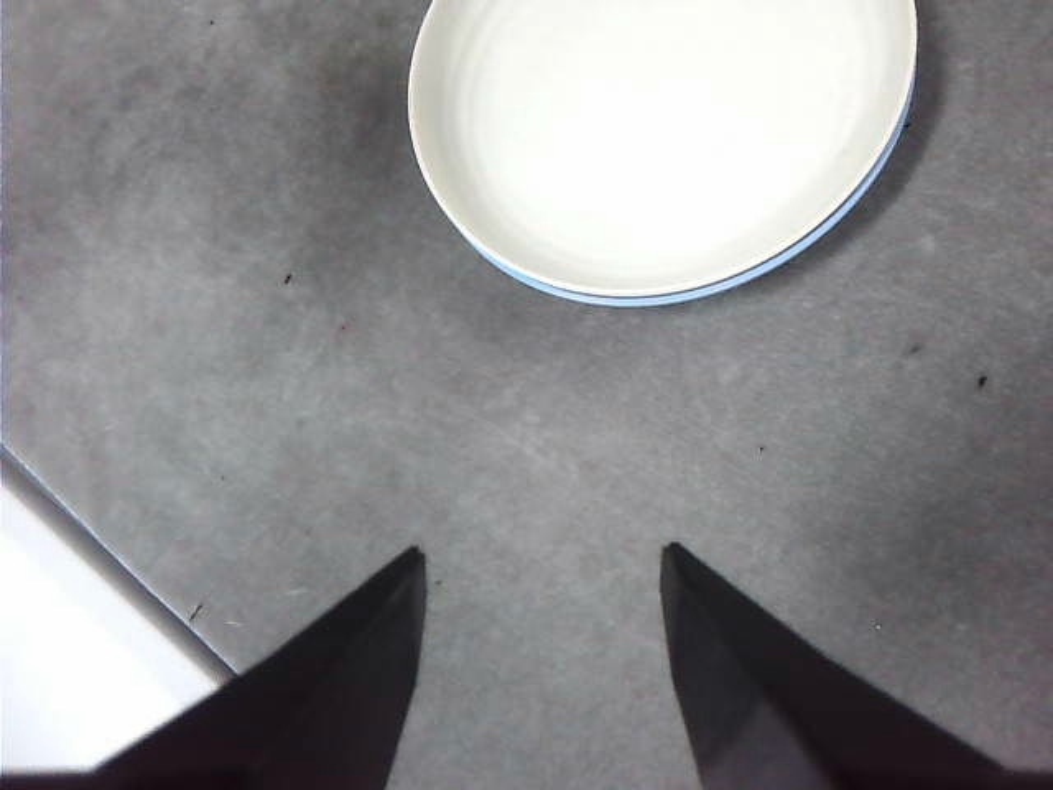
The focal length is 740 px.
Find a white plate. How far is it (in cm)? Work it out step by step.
Position in the image: (658, 134)
Edges: (415, 153), (890, 153)
Span in pixels = 890 − 415 = 475 px
Actual span ≈ 18.6 cm
Distance from the camera = focal length × actual span ÷ span in pixels = 740 × 18.6 ÷ 475 = 29.0 cm
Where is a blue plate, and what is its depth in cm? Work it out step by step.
Position in the image: (667, 297)
Edges: (415, 153), (890, 153)
Span in pixels = 890 − 415 = 475 px
Actual span ≈ 18.6 cm
Distance from the camera = focal length × actual span ÷ span in pixels = 740 × 18.6 ÷ 475 = 29.0 cm
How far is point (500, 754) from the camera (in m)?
0.276
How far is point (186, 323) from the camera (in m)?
0.371
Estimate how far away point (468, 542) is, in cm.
30.1
